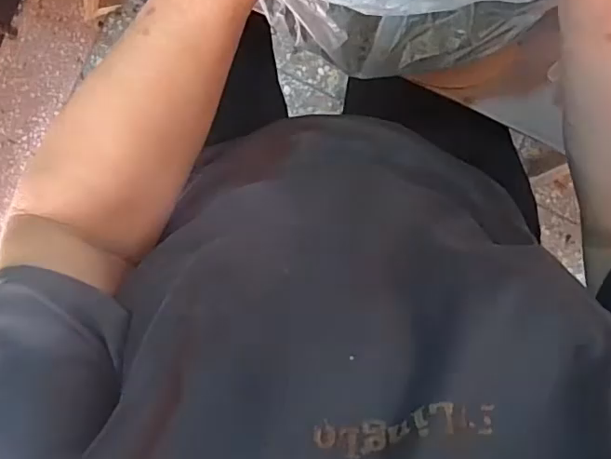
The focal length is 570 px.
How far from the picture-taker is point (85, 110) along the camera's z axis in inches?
10.03

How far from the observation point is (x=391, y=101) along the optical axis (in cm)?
53.9

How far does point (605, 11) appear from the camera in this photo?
0.243 meters

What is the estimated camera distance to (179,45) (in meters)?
0.263

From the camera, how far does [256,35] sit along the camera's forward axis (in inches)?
20.47

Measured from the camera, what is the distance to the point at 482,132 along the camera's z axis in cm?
51.4
